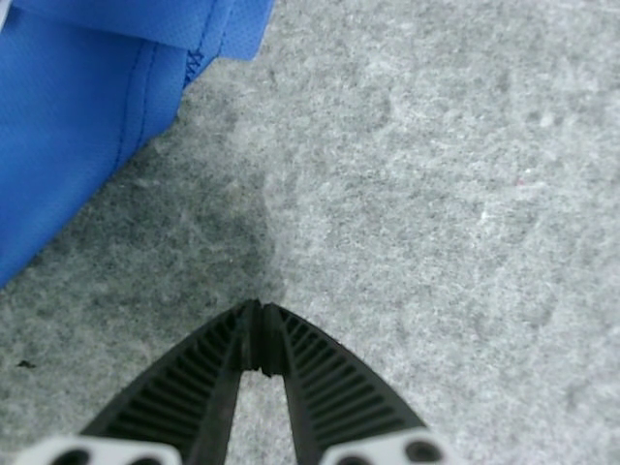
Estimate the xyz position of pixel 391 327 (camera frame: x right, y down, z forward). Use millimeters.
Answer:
(24, 30, 138)

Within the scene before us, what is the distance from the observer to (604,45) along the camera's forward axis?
0.141 meters

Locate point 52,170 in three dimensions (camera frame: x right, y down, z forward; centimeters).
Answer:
(-8.1, -1.9, 13.4)

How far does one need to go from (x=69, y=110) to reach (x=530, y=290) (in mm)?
152

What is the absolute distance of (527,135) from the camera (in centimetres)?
14.0

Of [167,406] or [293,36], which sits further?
[293,36]

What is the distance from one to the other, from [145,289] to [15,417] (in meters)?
0.057

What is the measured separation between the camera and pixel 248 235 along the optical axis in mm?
140

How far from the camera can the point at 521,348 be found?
13.6 cm

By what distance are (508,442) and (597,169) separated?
90mm

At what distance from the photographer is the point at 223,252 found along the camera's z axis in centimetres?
14.0

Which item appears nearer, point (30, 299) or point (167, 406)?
point (167, 406)

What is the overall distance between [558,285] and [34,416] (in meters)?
0.169

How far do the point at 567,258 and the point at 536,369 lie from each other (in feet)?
0.118

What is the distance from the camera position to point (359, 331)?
138 millimetres

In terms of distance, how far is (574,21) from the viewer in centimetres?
14.2

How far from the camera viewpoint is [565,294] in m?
0.136

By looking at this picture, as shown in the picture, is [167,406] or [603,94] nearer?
[167,406]

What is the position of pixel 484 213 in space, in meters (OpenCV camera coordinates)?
(0.053, -0.006, 0.139)

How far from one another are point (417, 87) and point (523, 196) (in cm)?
4.9

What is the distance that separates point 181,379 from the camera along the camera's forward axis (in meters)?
0.093
